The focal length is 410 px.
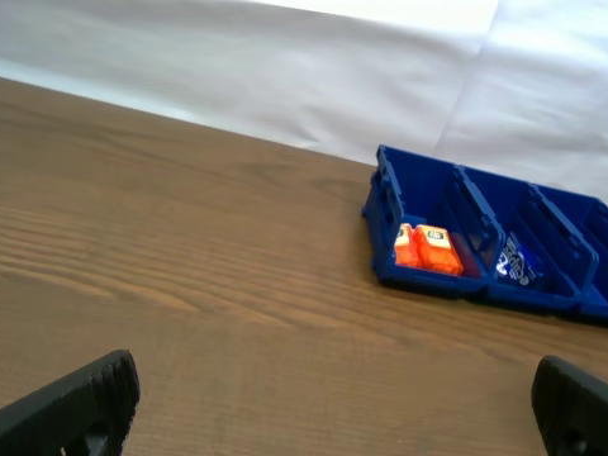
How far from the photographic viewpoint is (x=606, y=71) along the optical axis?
0.528m

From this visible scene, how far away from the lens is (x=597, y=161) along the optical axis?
601 mm

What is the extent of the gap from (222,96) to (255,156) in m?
0.105

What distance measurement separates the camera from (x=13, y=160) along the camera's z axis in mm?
430

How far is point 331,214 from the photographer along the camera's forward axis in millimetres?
477

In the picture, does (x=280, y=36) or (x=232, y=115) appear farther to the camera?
(x=232, y=115)

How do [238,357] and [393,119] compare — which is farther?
[393,119]

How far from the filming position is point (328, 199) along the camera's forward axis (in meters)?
0.506

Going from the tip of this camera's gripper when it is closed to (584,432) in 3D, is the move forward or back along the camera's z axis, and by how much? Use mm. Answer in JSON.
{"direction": "back", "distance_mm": 27}

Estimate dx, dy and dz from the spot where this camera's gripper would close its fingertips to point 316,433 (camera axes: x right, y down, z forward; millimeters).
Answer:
(2, 93, 160)

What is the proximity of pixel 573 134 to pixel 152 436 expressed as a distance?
2.113ft

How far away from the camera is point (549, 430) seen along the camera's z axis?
0.271 ft

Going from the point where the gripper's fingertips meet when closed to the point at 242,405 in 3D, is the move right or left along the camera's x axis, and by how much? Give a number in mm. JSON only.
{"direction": "left", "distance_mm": 44}

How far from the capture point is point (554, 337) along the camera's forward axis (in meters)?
0.381

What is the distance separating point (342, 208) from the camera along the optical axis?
49.5 centimetres

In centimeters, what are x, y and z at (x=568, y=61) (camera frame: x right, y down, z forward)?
(35.2, -22.2, 52.3)

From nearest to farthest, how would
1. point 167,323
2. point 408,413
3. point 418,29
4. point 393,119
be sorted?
1. point 408,413
2. point 167,323
3. point 418,29
4. point 393,119

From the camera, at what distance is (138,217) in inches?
15.70

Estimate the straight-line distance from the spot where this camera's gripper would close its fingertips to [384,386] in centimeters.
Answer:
22.1

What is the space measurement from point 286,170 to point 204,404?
34.7cm

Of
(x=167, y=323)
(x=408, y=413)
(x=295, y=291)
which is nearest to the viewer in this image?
(x=408, y=413)

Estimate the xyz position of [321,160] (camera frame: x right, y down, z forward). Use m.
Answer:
(0.026, -0.099, 0.600)

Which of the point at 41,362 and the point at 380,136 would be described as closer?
the point at 41,362

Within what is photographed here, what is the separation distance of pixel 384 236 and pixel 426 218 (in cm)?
13.3

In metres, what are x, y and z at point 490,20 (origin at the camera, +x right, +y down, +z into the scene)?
(0.235, -0.260, 0.500)

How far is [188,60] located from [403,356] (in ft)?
1.545

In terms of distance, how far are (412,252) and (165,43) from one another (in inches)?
16.76
